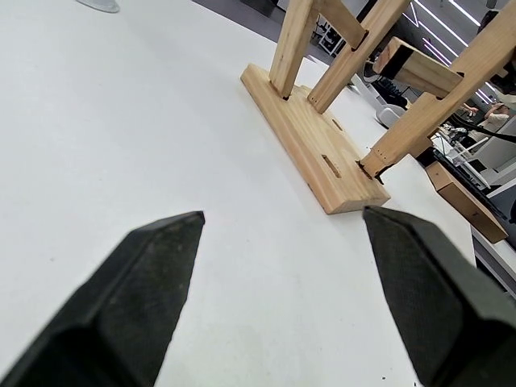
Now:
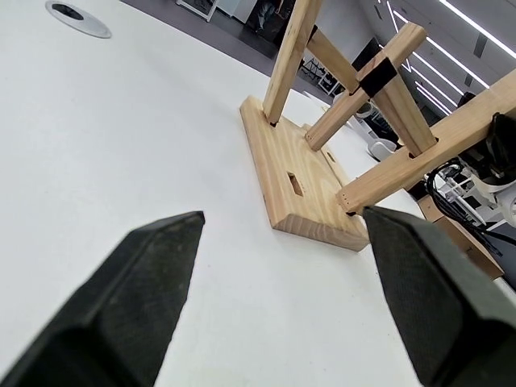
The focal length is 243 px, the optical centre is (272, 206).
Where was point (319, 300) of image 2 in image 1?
[335, 271]
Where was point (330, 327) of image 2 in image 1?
[347, 294]
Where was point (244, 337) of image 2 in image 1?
[274, 308]
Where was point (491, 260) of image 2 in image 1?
[496, 223]
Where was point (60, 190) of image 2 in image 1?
[96, 189]
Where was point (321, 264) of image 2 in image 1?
[334, 238]
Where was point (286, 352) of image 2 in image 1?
[310, 318]
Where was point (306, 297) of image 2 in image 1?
[323, 270]
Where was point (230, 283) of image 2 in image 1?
[256, 262]
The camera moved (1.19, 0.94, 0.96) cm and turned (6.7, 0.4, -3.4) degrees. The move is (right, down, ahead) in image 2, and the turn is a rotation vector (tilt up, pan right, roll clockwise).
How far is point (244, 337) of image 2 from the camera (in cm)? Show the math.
Match in image 1: (274, 308)
Lens distortion: small
Without the rotation = (274, 308) rotated by (-6.7, -0.4, 3.4) degrees = (265, 343)
Shift in x = 265 − 244 = 21 px
Pixels from centre = 265 − 272 = -7 px
Depth = (focal length × move right − pixels from centre × move ahead) ÷ shift = (243 × 1.19 − (-7) × 0.96) ÷ 21 = (289.17 − (-6.72)) ÷ 21 = 295.89 ÷ 21 = 14.1 cm
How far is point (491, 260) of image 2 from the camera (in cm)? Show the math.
Match in image 1: (496, 223)
Lens distortion: small
Without the rotation = (496, 223) rotated by (-6.7, -0.4, 3.4) degrees = (495, 265)
Shift in y = 265 − 260 = 5 px, too small to triangulate
Estimated depth ≈ 60.8 cm
